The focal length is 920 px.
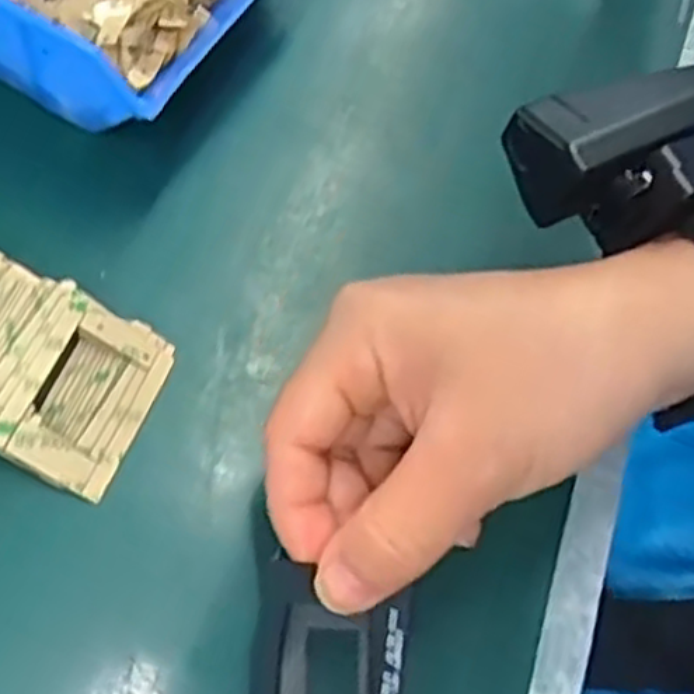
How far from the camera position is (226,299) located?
12.24 inches

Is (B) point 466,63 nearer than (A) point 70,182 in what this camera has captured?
No

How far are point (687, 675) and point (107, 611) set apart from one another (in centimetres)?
22.4

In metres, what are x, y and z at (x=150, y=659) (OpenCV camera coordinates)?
(-0.057, 0.089, 0.270)

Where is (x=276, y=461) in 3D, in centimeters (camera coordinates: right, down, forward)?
(-1.9, 3.0, 24.5)

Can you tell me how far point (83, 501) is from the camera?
0.918ft

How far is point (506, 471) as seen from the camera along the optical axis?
0.754ft

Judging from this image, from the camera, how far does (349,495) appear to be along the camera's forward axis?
10.27 inches

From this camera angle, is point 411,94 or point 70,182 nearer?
point 70,182

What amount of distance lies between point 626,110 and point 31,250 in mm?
194

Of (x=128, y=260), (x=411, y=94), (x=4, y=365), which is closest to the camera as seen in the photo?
(x=4, y=365)

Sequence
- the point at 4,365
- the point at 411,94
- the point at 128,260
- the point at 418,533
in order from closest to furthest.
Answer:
the point at 418,533
the point at 4,365
the point at 128,260
the point at 411,94

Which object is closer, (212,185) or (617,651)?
(212,185)

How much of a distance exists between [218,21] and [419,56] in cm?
8.2

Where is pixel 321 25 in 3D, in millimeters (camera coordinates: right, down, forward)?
(-10, -132, 369)

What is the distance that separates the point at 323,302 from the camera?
1.048 ft

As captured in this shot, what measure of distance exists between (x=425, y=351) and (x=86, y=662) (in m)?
0.13

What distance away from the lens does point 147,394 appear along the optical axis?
29.4 centimetres

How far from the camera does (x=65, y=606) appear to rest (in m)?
0.27

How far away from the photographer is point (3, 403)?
270mm

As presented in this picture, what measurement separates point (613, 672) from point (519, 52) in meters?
0.24

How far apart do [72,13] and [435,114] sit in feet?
0.46

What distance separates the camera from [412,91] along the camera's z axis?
35.4 cm
